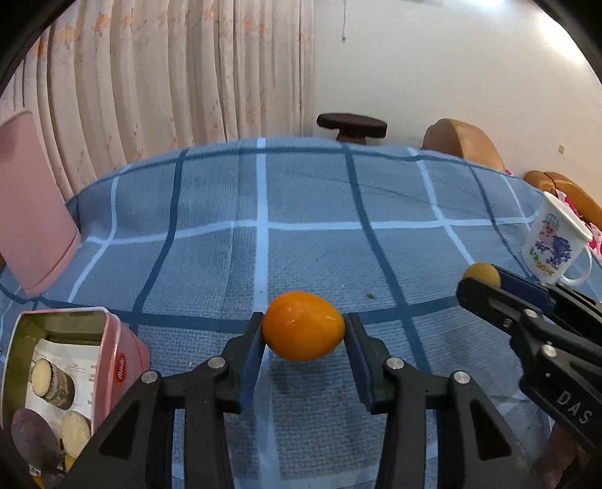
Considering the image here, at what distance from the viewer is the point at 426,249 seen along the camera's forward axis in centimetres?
21.0

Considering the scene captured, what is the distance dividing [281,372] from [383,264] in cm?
12.4

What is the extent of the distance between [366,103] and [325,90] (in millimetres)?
440

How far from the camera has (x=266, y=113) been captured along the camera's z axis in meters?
1.50

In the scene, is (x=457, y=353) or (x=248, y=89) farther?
(x=248, y=89)

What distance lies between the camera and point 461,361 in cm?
12.6

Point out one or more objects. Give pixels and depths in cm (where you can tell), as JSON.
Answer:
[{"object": "dark stool", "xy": [351, 125], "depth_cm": 162.5}, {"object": "yellow-green fruit", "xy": [481, 273], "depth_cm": 10.6}, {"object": "orange fruit", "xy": [303, 331], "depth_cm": 9.7}, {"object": "blue checked tablecloth", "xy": [309, 203], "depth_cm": 24.0}, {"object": "open pink tin", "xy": [112, 350]}]

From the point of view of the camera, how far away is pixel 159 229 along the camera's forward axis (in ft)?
0.73

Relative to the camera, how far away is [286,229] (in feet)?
0.72

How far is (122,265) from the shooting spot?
188mm

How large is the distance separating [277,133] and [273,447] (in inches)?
79.96

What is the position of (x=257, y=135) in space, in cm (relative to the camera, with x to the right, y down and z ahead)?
(-33.3, -90.1, 149.2)

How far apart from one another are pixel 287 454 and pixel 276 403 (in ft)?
0.11

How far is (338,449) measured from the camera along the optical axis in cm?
9.3

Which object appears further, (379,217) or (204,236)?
(379,217)

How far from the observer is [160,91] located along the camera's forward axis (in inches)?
26.96

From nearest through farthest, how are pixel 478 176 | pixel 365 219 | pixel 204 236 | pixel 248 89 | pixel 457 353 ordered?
pixel 457 353, pixel 204 236, pixel 365 219, pixel 478 176, pixel 248 89

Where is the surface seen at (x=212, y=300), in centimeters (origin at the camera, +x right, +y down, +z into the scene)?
(-6.8, 3.1, 16.4)
